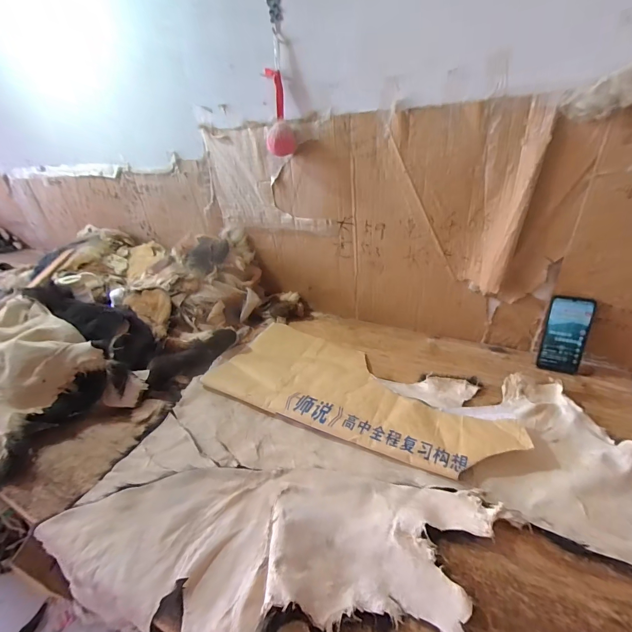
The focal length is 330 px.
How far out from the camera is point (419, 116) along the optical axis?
640mm

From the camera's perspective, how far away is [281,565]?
41.4 centimetres

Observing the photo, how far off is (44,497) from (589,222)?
3.441ft

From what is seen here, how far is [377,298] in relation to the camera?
89.7cm

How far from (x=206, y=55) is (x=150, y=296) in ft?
1.864

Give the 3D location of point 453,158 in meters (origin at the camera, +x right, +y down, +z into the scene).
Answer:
(0.272, -0.312, 0.656)

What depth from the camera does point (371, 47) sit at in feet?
2.108

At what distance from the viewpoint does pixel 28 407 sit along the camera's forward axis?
1.990ft

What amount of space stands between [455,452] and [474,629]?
21.6 centimetres

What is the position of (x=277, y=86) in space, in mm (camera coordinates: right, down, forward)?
(-82, -492, 710)

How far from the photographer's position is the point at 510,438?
0.541 meters

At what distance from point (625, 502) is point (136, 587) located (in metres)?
0.670

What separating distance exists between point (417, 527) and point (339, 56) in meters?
0.843

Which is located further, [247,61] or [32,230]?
[32,230]

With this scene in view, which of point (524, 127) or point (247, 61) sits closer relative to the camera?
point (524, 127)

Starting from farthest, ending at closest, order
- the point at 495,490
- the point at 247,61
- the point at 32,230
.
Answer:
the point at 32,230 → the point at 247,61 → the point at 495,490

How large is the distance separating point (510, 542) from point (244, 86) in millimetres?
970

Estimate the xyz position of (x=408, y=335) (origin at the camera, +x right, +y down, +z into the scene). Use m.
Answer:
(0.244, 0.051, 0.874)

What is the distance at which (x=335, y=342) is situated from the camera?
33.75 inches

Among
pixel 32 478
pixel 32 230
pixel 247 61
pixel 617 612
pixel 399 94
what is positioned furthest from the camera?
pixel 32 230

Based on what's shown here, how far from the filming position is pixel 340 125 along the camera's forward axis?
711 mm

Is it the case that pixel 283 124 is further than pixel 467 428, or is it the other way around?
pixel 283 124

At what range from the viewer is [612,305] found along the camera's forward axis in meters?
0.657
